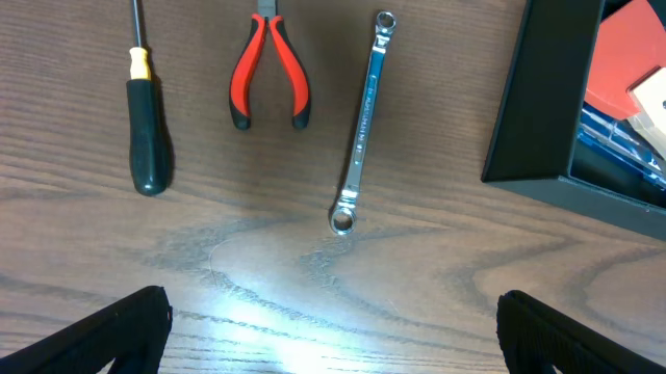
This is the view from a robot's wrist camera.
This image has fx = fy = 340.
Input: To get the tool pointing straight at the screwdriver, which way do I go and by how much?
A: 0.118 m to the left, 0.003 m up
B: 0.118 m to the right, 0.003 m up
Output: A: 0.118 m to the left, 0.003 m up
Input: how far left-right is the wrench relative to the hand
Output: 0.006 m to the right
